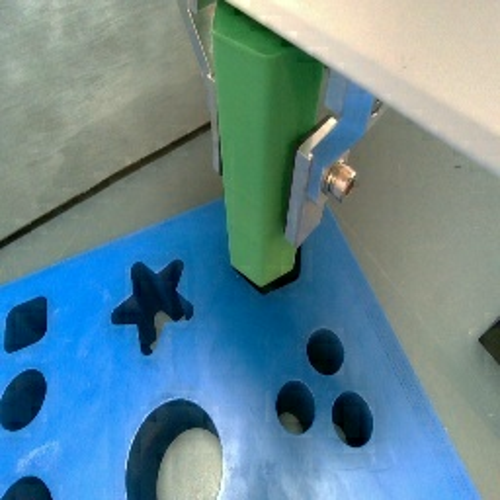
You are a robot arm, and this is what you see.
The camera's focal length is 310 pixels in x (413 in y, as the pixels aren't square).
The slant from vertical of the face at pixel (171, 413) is 0°.
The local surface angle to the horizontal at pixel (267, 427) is 1°.
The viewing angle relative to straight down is 35°.
